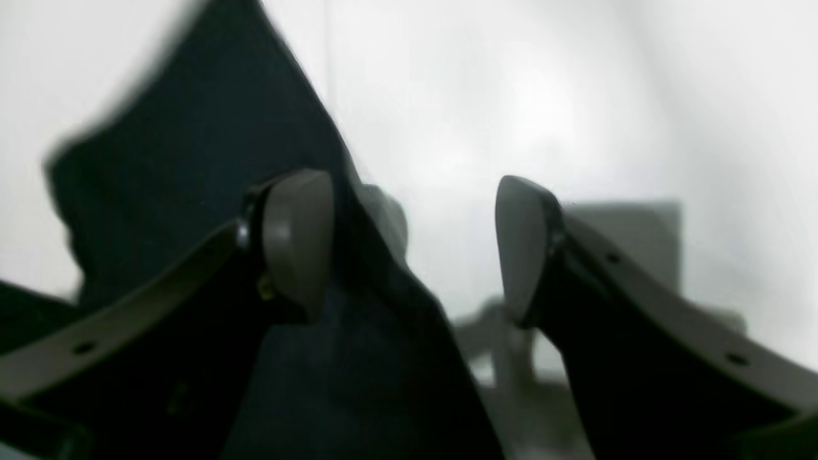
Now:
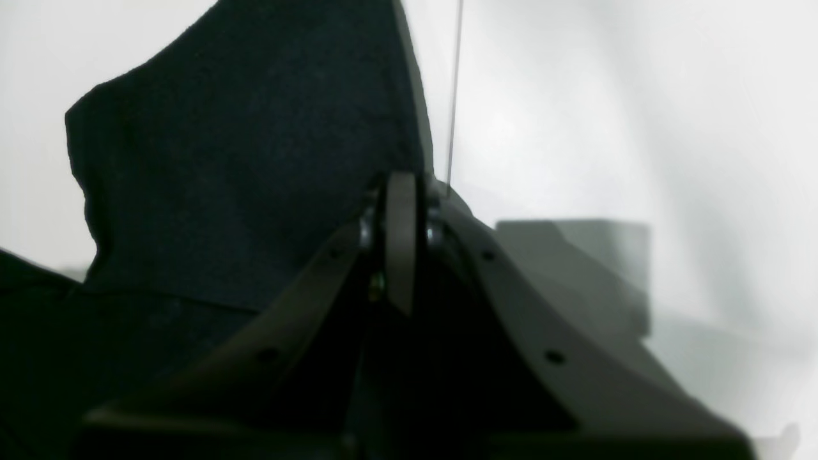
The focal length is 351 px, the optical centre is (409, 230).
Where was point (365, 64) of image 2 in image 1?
[299, 103]
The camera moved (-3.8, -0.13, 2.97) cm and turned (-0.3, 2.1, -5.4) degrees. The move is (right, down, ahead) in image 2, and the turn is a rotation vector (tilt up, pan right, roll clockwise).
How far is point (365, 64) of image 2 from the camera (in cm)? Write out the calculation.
In image 1: (299, 103)
Lens distortion: small
Corrected for the turn = (299, 103) rotated by (0.3, -2.1, 5.4) degrees = (297, 89)
Shift in x = 297 − 365 = -68 px
Pixels from centre = 297 − 409 = -112 px
Depth = (focal length × move right − pixels from centre × move ahead) / shift = (351 × (-3.8) − (-112) × 2.97) / (-68) = (-1333.8 − (-332.64)) / (-68) = -1001.16 / (-68) = 14.7 cm
